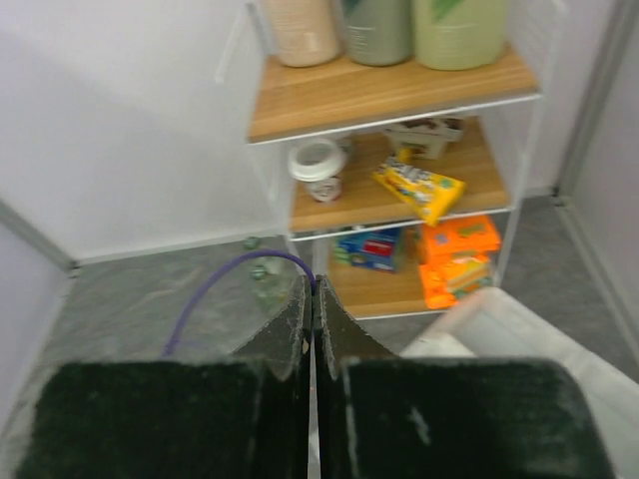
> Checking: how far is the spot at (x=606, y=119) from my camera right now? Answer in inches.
about 25.2 inches
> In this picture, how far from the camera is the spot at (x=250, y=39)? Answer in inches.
about 18.8 inches
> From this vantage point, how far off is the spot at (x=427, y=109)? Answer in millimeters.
about 385 millimeters
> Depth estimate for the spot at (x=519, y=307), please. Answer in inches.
about 22.7 inches
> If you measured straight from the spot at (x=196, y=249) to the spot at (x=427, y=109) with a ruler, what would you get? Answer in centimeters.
about 68.3 centimeters
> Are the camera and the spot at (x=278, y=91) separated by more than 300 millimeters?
yes
